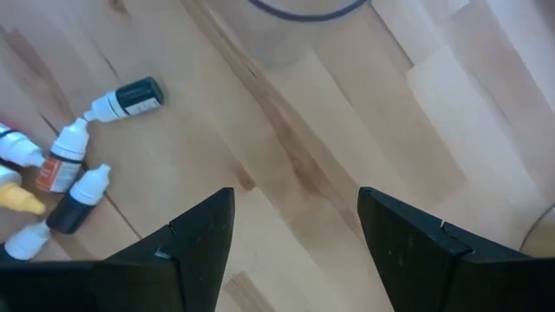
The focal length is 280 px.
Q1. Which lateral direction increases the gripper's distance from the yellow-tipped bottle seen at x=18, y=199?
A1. right

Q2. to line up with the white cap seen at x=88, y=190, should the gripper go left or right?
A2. left

